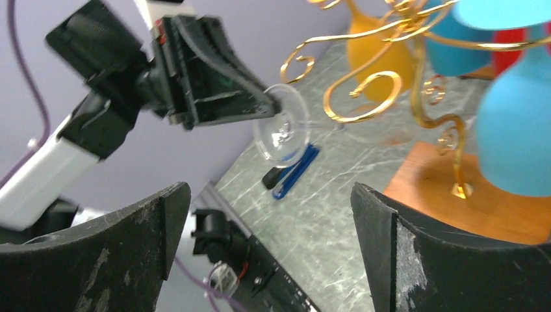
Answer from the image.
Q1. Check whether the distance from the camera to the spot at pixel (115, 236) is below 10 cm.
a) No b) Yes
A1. b)

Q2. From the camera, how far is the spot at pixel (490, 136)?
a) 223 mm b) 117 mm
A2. a)

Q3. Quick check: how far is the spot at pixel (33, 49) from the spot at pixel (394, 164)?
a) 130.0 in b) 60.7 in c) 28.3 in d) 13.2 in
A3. c)

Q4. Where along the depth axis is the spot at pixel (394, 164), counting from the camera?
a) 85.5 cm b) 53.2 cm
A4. b)

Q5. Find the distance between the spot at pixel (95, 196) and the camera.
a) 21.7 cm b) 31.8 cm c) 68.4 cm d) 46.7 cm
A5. c)

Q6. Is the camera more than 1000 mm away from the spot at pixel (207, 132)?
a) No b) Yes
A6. a)

